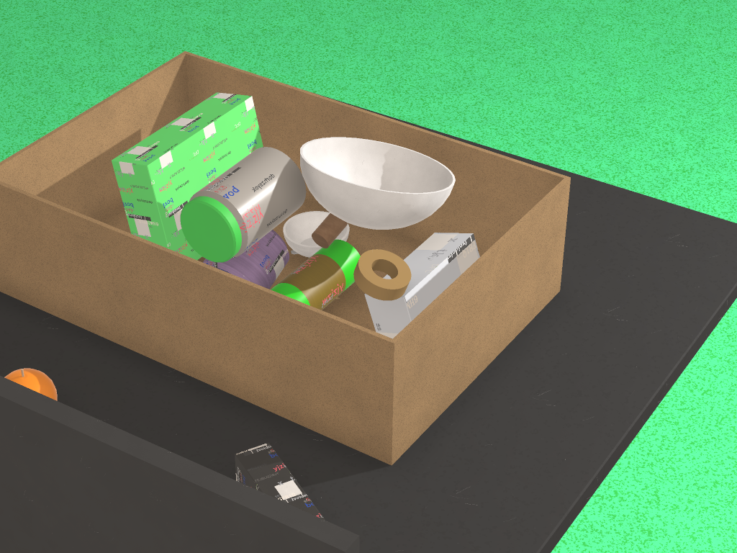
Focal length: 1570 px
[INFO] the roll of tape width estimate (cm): 6
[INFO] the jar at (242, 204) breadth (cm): 9
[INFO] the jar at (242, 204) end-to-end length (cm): 16
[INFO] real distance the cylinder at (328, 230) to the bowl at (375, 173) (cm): 10
